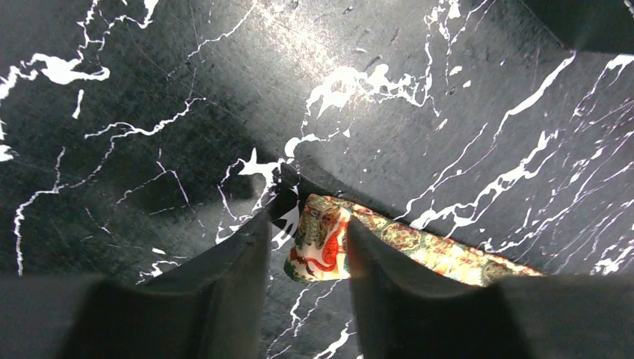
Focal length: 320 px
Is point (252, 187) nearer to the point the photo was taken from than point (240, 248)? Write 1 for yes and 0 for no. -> 0
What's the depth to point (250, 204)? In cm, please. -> 16.1 cm from the camera.
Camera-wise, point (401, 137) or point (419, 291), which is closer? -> Pretty sure it's point (419, 291).
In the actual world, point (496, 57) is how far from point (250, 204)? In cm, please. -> I'd say 14.9 cm.
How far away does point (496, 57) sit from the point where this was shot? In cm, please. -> Estimated at 16.8 cm.
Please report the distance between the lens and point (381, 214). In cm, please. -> Around 19.2 cm.
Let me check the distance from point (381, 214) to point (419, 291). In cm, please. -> Around 13.1 cm, point to point.
